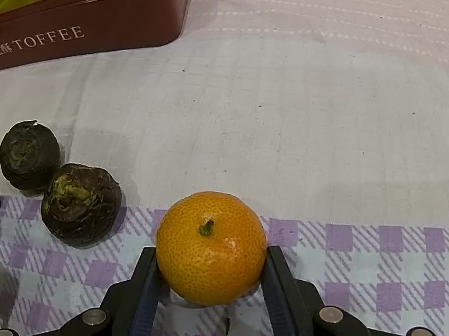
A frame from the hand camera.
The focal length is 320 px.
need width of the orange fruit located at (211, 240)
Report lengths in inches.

It's about 1.5 in across.

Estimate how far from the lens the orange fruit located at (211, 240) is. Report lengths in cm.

Roughly 10.1 cm.

